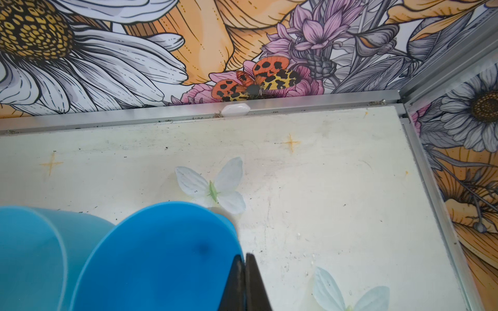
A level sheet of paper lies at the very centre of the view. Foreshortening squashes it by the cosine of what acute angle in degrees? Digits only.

19

